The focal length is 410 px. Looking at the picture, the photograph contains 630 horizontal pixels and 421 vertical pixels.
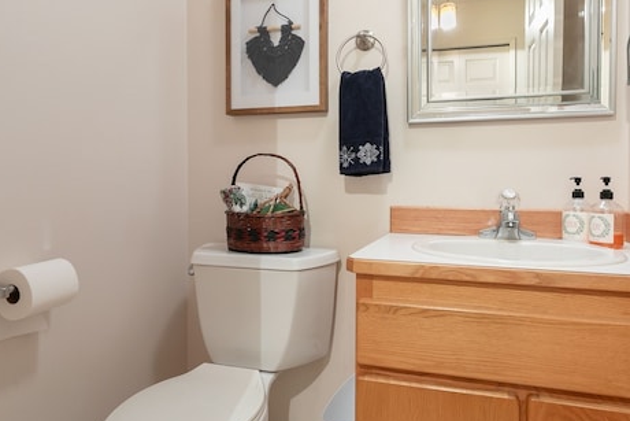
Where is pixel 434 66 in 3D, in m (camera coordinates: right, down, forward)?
(0.39, -0.47, 1.28)

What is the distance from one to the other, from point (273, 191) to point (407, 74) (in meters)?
0.60

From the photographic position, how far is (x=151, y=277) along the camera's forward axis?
1.53 m

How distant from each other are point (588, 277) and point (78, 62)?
4.60 ft

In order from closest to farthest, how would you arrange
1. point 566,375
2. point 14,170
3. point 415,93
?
point 566,375
point 14,170
point 415,93

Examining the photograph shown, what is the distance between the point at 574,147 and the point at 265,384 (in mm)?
1175

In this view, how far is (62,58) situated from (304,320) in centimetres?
102

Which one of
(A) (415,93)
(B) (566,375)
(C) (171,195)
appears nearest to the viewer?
(B) (566,375)

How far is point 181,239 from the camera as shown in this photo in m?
1.66

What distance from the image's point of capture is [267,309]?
1.30 meters

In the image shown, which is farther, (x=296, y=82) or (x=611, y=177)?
(x=296, y=82)

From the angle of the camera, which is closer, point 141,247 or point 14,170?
point 14,170

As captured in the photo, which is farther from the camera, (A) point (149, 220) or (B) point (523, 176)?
(A) point (149, 220)

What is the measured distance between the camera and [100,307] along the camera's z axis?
1349 millimetres

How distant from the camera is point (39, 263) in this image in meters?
1.08

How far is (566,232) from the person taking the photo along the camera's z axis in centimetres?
112

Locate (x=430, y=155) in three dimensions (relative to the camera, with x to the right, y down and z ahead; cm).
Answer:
(39, -18, 131)

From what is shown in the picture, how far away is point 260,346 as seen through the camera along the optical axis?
132 cm

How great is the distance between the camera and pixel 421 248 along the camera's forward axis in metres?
1.04

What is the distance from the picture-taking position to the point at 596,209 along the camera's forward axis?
105 centimetres

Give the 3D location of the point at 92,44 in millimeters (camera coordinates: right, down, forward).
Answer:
(-656, -497, 1257)

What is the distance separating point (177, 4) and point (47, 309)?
1.15m

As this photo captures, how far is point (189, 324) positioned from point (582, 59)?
1669 mm
